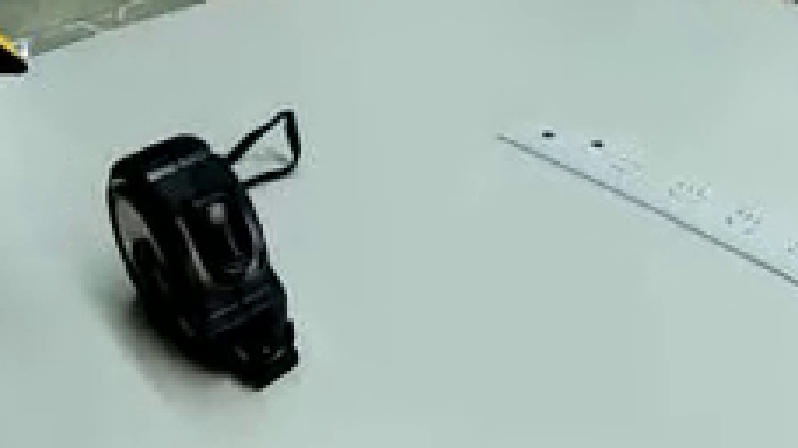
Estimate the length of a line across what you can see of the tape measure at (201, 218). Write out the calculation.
Physical size ≈ 9.5 cm
Edges: (199, 361), (203, 140)
Size in pixels = √((203 − 199)² + (361 − 140)²) = 221 px
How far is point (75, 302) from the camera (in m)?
0.355
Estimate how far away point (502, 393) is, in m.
0.304
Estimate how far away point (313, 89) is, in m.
0.555
